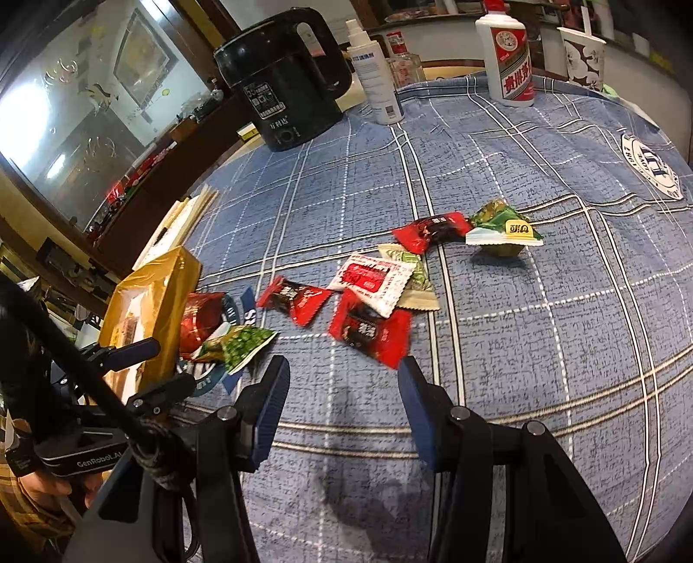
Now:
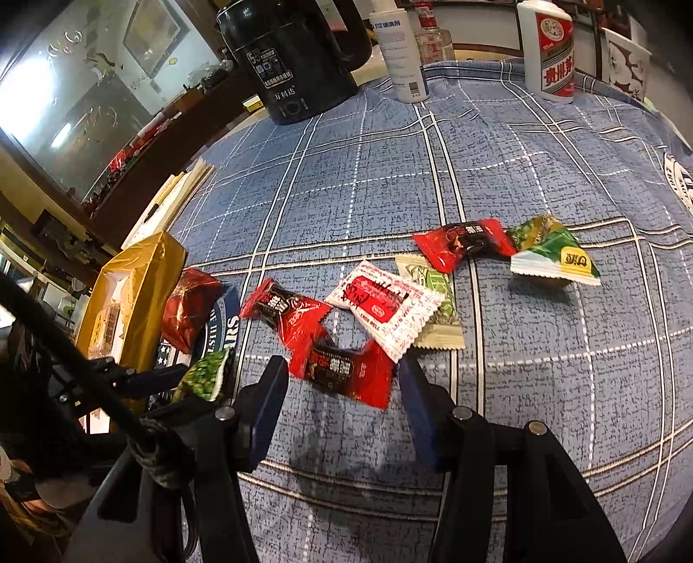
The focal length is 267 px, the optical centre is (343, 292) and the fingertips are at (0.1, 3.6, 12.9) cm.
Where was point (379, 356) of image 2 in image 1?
[374, 317]
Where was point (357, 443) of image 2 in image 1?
[360, 393]
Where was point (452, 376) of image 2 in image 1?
[431, 331]
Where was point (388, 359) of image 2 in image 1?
[381, 317]
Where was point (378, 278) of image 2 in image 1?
[366, 262]
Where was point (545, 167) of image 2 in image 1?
[499, 165]
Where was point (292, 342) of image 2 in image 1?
[302, 321]
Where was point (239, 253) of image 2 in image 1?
[251, 260]
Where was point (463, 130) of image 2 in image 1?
[431, 144]
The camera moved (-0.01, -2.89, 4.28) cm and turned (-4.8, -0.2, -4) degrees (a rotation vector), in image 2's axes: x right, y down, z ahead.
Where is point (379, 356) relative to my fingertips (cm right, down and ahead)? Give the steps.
In image 1: (374, 317)
Lens distortion: small
Corrected for the turn = (374, 317) rotated by (4.8, 0.2, 4) degrees = (374, 297)
Parallax in y = 297 - 356 = -59 px
Pixels from centre = 297 - 292 = 5 px
Depth = (focal length * move down - pixels from centre * move ahead) / parallax = (267 * (-2.89) - 5 * 4.28) / (-59) = (-771.63 - 21.4) / (-59) = -793.03 / (-59) = 13.4 cm
Right of the camera = (x - centre x) * depth / focal length = (379 - 343) * 13.4 / 267 = 1.8 cm
Down from the camera = (y - centre y) * depth / focal length = (356 - 292) * 13.4 / 267 = 3.2 cm
Offset = (right, down, depth) - fingertips = (1.8, 3.2, 13.4) - (0.1, 3.6, 12.9) = (1.7, -0.4, 0.5) cm
Would closing now pinch that exact spot? maybe
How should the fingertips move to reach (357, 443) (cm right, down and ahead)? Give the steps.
In image 1: (360, 393)
Lens distortion: too large to triangulate
Depth ≈ 12.7 cm
Right of the camera ≈ 0.7 cm
Down from the camera ≈ 8.1 cm
Offset = (right, down, depth) - fingertips = (0.7, 8.1, 12.7) - (0.1, 3.6, 12.9) = (0.6, 4.5, -0.2) cm
Would closing now pinch that exact spot? no
